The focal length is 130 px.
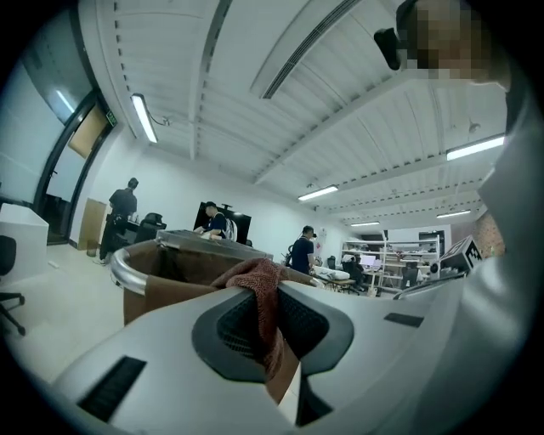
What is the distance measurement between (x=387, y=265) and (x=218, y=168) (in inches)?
294.29

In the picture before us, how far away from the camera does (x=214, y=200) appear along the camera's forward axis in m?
3.25

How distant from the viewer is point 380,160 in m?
2.06

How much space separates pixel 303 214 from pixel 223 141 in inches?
143.45

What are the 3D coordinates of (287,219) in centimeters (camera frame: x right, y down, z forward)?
(58.5, 12.7, 442.6)

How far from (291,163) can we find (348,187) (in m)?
1.74

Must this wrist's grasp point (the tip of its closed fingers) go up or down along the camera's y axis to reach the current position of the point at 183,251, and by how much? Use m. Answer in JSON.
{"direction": "down", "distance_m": 0.056}

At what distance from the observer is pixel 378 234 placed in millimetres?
5355

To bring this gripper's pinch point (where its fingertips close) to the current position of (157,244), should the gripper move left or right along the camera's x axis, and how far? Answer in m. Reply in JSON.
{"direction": "left", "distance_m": 0.341}

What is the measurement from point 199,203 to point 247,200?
1.36 m

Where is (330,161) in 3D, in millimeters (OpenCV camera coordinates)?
(1305, -1214, 2553)

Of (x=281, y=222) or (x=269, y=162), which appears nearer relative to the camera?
(x=269, y=162)

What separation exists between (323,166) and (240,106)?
2.13m

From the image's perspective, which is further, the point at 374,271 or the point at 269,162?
the point at 374,271

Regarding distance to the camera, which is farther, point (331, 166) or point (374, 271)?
point (374, 271)

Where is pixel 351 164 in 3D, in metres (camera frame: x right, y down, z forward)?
(1.791, -1.151, 2.471)

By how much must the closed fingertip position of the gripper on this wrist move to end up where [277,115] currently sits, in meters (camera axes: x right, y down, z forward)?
(0.096, -1.630, 1.607)

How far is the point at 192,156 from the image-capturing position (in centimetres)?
274.1

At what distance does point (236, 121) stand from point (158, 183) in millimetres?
2335

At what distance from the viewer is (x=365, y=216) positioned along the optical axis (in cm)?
516.6

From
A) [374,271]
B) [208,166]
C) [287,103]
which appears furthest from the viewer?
[374,271]

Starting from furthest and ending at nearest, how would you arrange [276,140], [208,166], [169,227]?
[208,166] > [169,227] > [276,140]

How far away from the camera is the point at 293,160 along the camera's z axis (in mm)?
2791

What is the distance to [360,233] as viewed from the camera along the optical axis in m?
5.75

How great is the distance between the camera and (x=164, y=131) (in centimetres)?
204.5

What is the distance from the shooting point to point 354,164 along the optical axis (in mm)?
2439

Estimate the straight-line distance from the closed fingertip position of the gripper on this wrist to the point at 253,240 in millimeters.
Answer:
3708
